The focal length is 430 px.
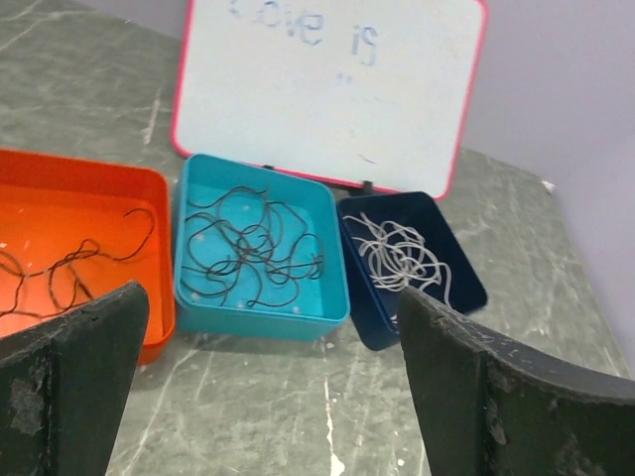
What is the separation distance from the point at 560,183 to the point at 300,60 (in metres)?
0.74

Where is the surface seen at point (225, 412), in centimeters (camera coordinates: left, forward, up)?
(8.7, 39.7, -16.4)

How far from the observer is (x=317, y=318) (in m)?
0.43

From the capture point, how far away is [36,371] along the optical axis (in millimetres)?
79

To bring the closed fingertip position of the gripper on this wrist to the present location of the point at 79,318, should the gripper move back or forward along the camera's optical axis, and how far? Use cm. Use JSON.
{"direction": "back", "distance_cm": 4.8}

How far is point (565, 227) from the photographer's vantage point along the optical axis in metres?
0.92

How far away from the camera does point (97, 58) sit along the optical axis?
1.765ft

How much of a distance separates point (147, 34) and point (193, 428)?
539 millimetres

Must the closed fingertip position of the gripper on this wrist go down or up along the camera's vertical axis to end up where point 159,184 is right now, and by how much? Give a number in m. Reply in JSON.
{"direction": "up", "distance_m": 0.073}

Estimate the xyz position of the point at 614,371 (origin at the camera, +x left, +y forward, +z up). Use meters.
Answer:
(-0.493, 0.739, -0.222)

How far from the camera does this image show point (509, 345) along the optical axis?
0.306ft

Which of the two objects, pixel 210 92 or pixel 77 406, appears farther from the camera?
pixel 210 92

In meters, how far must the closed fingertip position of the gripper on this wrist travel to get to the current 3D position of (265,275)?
0.35

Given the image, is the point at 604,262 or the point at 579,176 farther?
the point at 579,176

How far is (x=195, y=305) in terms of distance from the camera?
0.37m

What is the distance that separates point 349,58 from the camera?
564 millimetres

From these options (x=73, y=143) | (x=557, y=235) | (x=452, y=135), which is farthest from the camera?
(x=557, y=235)

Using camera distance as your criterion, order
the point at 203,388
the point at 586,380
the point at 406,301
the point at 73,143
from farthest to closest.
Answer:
the point at 73,143 > the point at 203,388 > the point at 406,301 > the point at 586,380

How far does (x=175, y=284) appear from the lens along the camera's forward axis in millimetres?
376

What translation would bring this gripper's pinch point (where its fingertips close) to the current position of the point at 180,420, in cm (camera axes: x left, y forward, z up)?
(10.7, 22.4, -14.5)

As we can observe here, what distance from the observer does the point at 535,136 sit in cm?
88.0

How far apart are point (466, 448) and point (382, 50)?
57.5 centimetres

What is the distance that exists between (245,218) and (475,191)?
49.0 centimetres

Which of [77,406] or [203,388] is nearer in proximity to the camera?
[77,406]

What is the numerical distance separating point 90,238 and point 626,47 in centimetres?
84.8

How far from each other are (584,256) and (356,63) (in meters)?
0.67

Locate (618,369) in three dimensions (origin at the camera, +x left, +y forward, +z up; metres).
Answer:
(-0.506, 0.748, -0.222)
